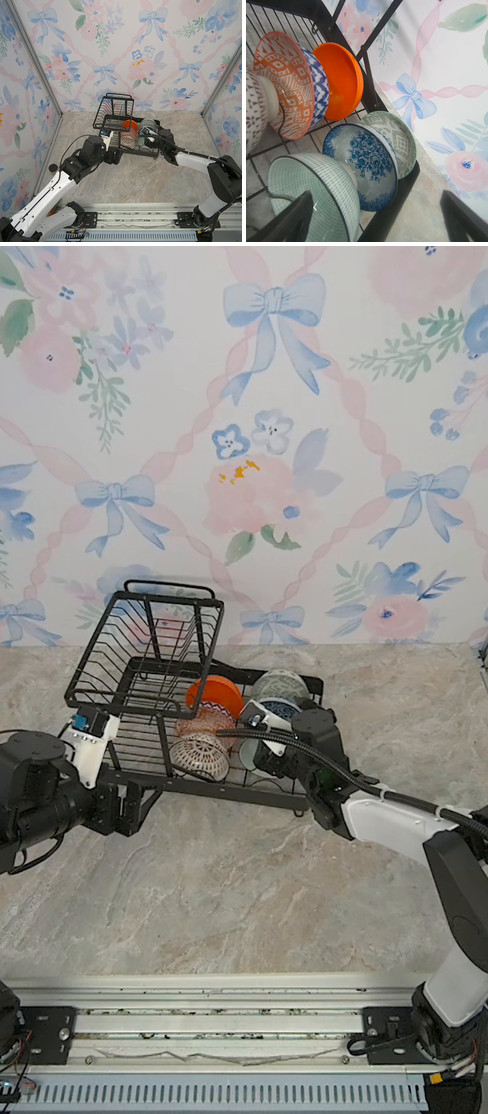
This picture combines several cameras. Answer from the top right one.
Seen from the camera, point 251,31 lies at a depth of 0.257 metres.
Between point 389,68 and the floral bowl at pixel 367,159, the one that comes first in depth is the floral bowl at pixel 367,159.
When point 458,137 and point 446,204 are compared by distance to the camera, the closer is point 446,204.
As far as I can tell, the grey-green bowl at pixel 397,138 is 0.242 metres from the camera.
